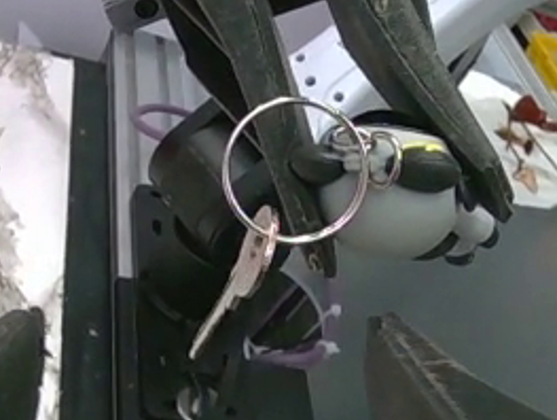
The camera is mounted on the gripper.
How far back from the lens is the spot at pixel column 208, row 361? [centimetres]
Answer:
51.7 cm
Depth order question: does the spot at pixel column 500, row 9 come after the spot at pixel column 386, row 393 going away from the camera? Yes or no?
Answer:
Yes
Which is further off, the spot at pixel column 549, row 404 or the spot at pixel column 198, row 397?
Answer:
The spot at pixel column 549, row 404
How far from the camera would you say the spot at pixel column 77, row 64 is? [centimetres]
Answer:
70.2 cm
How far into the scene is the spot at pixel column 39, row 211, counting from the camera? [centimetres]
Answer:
55.7 cm
